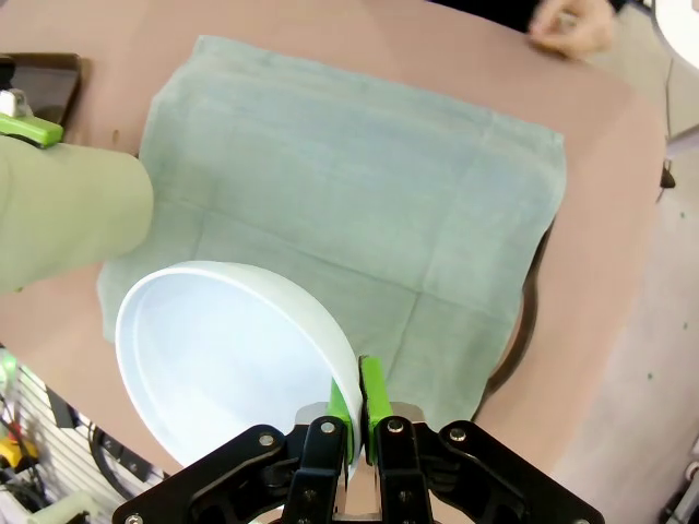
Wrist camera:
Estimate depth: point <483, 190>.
It's 32.5 centimeters away.
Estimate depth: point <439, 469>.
It's 9.8 centimeters away.
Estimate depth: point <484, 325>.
It's 33.4 centimeters away.
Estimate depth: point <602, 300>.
It's 32.7 centimeters away.
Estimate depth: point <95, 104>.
It's 39.5 centimeters away.
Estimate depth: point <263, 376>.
It's 15.6 centimeters away.
